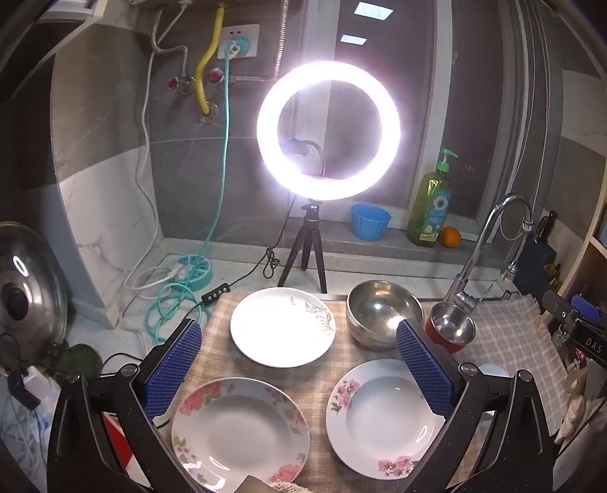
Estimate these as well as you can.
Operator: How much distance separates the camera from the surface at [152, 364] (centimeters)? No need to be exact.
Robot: Estimated at 7 centimeters.
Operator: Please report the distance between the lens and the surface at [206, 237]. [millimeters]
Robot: Roughly 600 millimeters from the viewpoint.
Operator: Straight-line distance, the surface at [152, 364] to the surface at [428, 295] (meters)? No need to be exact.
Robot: Estimated: 0.65 meters.
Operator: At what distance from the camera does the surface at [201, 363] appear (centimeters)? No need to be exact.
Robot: The surface at [201, 363] sits about 33 centimeters away.
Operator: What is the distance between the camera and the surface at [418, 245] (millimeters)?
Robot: Estimated at 613 millimeters.
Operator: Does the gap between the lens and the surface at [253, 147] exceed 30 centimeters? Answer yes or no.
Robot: Yes.
